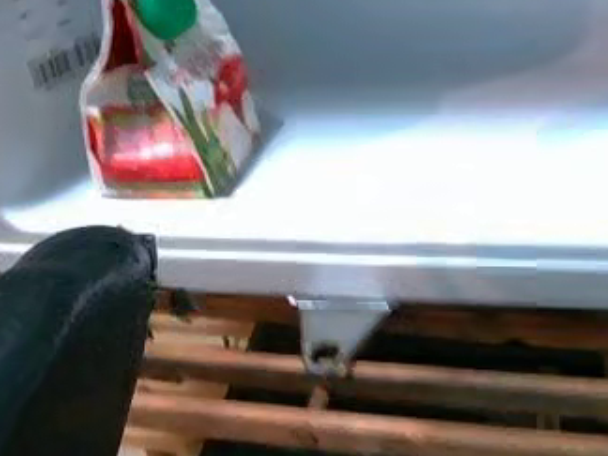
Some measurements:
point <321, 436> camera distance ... 30.4cm
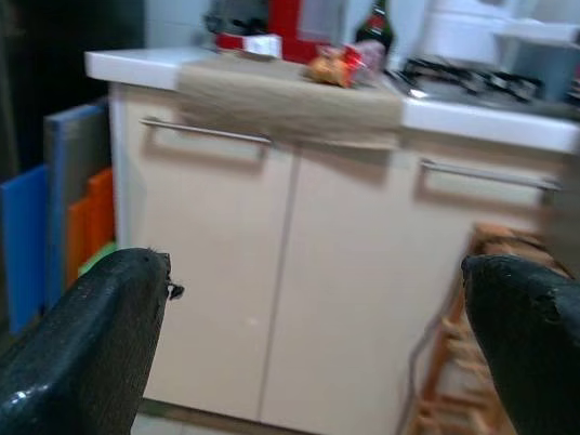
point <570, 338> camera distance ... 6.6cm
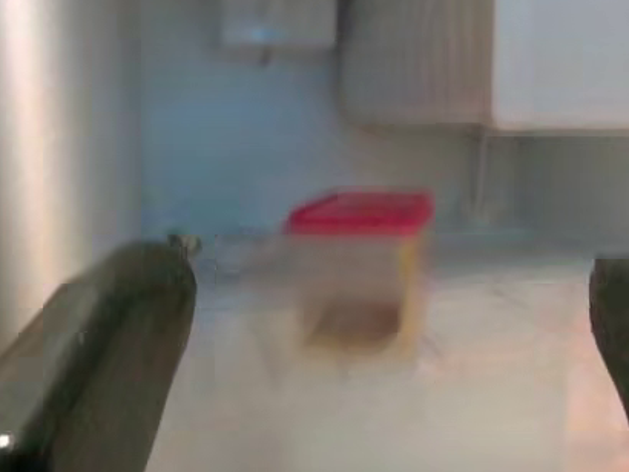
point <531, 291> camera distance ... 38.6cm
